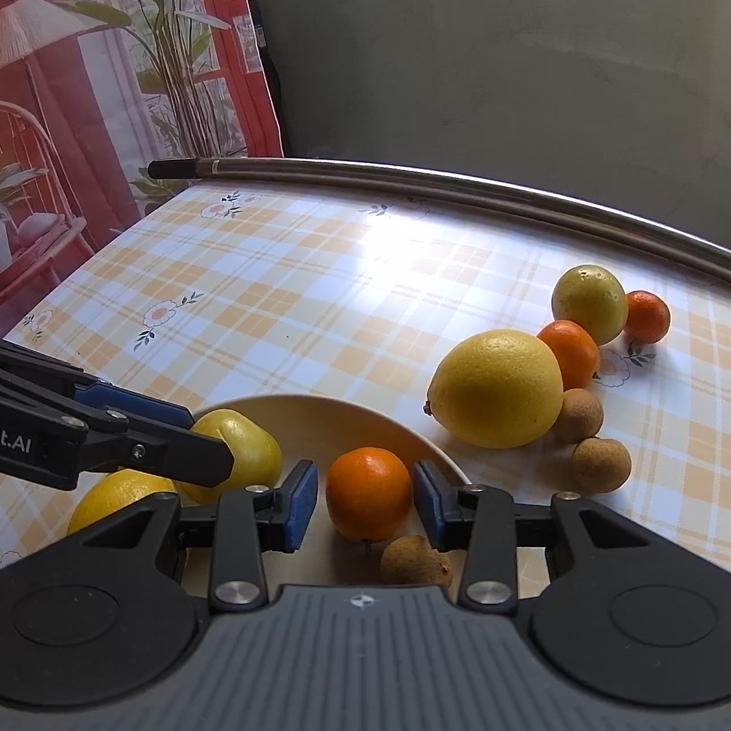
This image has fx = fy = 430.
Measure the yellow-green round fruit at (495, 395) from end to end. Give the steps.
True size: about 5.4 cm
Edge pixels: (477, 445), (519, 331)
Size in the image = sqrt((519 - 477)^2 + (445 - 331)^2) = 121 px
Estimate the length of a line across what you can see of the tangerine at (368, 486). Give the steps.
True size: about 3.2 cm
Edge pixels: (368, 447), (368, 541)
Size in the image = 541 - 447 = 94 px
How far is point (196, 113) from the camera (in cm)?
73.4
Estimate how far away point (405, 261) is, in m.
0.318
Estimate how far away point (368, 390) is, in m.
0.238
